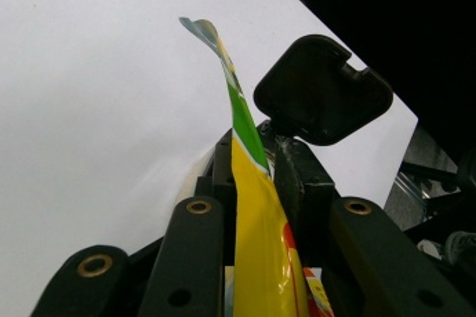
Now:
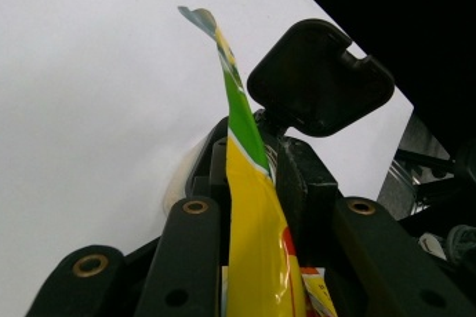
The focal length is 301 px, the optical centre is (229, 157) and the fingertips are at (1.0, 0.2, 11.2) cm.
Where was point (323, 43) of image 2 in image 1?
[324, 56]
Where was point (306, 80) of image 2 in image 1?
[310, 91]
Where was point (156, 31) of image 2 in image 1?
[167, 47]
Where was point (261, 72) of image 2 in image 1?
[266, 84]
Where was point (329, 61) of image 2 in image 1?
[330, 73]
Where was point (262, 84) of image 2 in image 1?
[268, 96]
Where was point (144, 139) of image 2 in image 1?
[154, 149]
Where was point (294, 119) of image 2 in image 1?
[299, 128]
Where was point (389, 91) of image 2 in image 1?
[388, 101]
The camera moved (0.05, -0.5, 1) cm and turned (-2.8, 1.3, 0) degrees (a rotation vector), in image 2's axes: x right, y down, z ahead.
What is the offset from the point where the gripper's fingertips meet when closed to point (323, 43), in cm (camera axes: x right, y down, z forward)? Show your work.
In image 1: (324, 56)
Lens distortion: small
Without the rotation = (324, 56) rotated by (2.8, -1.3, 0) degrees = (318, 40)
Disparity in x = 318 - 323 = -5 px, too small to triangulate
Depth ≈ 16.3 cm
Right of the camera = (x - centre x) * depth / focal length = (323 - 229) * 16.3 / 301 = 5.1 cm
Down from the camera = (y - centre y) * depth / focal length = (43 - 157) * 16.3 / 301 = -6.2 cm
Offset = (right, down, depth) - fingertips = (5.1, -6.2, 16.3) - (1.0, 0.2, 11.2) = (4.1, -6.4, 5.1) cm
If I closed now, would that point be between the fingertips? no
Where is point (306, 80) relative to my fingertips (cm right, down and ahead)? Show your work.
In image 1: (310, 91)
Lens distortion: small
Without the rotation = (310, 91) rotated by (2.8, -1.3, 0) degrees = (304, 76)
Disparity in y = 76 - 80 = -4 px, too small to triangulate
Depth ≈ 18.4 cm
Right of the camera = (x - centre x) * depth / focal length = (306 - 229) * 18.4 / 301 = 4.7 cm
Down from the camera = (y - centre y) * depth / focal length = (80 - 157) * 18.4 / 301 = -4.7 cm
Offset = (right, down, depth) - fingertips = (4.7, -4.7, 18.4) - (1.0, 0.2, 11.2) = (3.7, -4.9, 7.2) cm
If I closed now, would that point be between the fingertips? no
